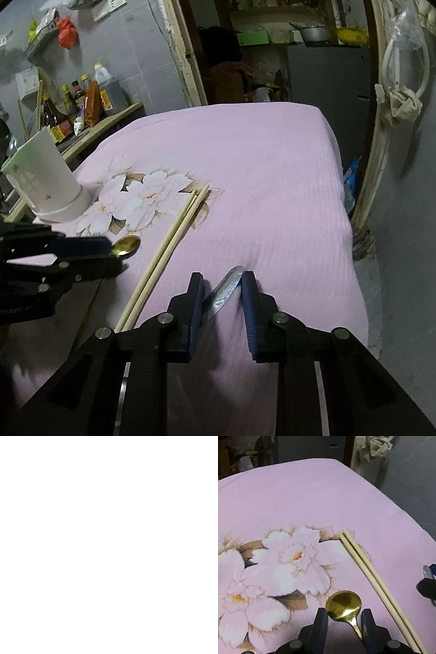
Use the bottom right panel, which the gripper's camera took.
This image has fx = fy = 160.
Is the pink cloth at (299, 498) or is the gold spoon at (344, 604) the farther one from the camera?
the pink cloth

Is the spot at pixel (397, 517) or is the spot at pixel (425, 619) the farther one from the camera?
the spot at pixel (397, 517)

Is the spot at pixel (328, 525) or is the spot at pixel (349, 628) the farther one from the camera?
the spot at pixel (328, 525)

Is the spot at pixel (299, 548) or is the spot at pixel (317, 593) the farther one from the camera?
the spot at pixel (299, 548)

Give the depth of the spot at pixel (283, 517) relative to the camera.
~207 millimetres

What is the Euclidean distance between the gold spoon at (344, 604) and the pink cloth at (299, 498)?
~177 millimetres

